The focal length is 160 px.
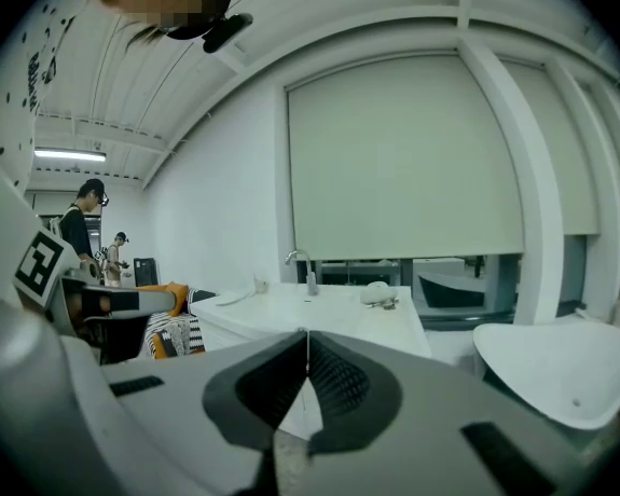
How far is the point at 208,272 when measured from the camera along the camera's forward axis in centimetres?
145.7

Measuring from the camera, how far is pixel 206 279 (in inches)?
58.51

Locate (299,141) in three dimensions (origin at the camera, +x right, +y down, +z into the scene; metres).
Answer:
(-0.085, -0.839, 1.145)

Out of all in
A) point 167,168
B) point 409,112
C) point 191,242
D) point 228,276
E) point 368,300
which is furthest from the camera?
point 167,168

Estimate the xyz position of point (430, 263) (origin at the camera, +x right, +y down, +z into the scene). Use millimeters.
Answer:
(1713, 222, 1989)

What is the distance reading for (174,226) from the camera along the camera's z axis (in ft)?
6.030

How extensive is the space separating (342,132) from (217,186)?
1176 millimetres

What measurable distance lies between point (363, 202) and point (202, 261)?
5.290 ft

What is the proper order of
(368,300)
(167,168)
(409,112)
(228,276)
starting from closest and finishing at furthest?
(368,300) < (409,112) < (228,276) < (167,168)

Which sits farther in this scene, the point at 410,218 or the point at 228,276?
the point at 228,276

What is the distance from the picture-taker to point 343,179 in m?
1.014

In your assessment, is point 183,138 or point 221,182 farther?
point 183,138

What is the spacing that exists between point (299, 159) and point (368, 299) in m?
1.084

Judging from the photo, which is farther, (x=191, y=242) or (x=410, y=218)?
(x=191, y=242)

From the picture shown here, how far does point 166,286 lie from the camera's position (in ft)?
5.734

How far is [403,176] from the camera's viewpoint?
84.7 centimetres

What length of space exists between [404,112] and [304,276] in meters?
1.400

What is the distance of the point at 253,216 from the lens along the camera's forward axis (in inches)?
45.01

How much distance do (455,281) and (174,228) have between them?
341.9cm

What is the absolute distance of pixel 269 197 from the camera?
1.078m

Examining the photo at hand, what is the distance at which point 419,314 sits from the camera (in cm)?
107.3

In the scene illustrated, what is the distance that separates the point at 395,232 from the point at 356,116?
851 millimetres

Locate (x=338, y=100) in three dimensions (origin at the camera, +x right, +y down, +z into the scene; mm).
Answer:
(214, -1127, 980)
